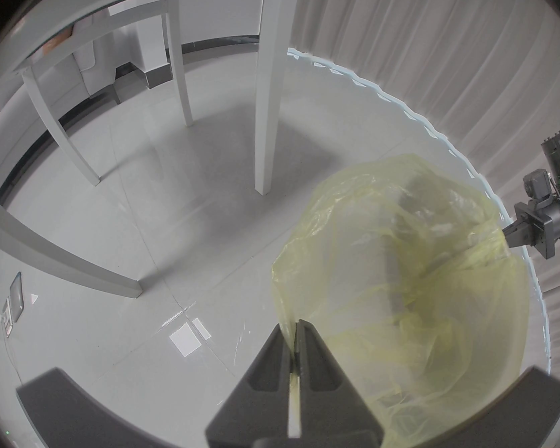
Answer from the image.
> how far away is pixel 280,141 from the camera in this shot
485 millimeters
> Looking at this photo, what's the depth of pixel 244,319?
266 millimeters
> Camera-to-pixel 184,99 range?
407 millimeters
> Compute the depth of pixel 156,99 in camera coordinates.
578 millimeters
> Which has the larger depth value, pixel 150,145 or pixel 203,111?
pixel 203,111
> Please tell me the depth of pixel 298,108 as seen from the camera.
604 millimeters
